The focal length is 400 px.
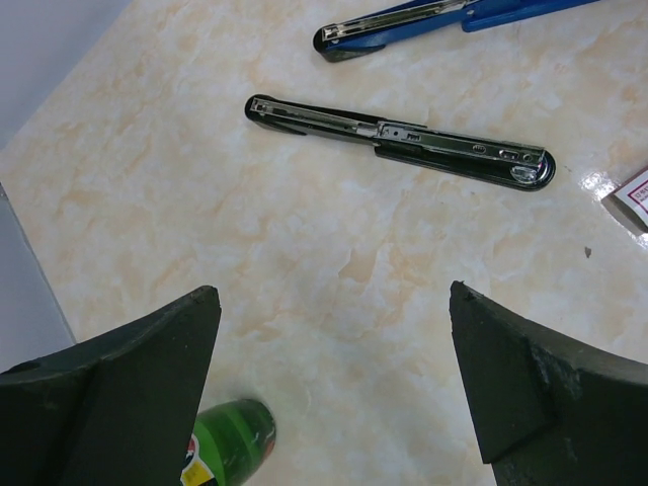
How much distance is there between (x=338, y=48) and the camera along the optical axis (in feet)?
1.261

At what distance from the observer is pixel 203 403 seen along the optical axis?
0.406m

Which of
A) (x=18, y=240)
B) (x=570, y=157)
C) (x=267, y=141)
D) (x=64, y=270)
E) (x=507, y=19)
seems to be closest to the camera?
(x=570, y=157)

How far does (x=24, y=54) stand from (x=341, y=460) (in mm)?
610

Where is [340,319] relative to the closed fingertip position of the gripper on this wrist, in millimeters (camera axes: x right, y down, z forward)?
(10, 51, 219)

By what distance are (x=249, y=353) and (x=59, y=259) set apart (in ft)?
0.967

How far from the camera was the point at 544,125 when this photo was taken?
0.331 m

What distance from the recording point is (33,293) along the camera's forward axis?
52.1cm

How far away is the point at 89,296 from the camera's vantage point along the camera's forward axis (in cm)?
47.2

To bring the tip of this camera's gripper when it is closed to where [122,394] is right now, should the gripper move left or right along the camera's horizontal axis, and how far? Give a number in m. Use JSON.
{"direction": "left", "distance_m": 0.045}

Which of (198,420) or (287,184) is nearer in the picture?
(198,420)

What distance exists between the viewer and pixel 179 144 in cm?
45.3

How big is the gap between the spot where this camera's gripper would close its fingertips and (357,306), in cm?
22.0

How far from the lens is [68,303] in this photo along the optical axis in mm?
482

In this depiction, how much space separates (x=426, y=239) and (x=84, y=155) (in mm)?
441

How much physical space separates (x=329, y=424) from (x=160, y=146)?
35.8 centimetres

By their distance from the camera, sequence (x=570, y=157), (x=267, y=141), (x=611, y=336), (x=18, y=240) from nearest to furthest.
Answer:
(x=611, y=336) → (x=570, y=157) → (x=267, y=141) → (x=18, y=240)

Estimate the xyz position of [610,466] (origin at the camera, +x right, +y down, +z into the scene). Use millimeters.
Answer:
(46, 36, 64)

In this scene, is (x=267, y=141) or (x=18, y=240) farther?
(x=18, y=240)

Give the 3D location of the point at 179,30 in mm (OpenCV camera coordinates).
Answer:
(-181, -257, 473)

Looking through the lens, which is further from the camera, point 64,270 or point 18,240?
point 18,240

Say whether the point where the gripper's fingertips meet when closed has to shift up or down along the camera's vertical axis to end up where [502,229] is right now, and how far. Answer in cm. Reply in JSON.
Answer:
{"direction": "up", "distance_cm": 3.1}

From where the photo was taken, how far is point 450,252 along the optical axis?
1.129ft

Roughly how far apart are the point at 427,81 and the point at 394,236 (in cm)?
14.8

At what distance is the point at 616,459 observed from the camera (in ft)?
0.203

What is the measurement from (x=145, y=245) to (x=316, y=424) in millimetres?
274

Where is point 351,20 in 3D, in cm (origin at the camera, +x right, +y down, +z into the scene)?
(2.2, -21.4, 37.7)
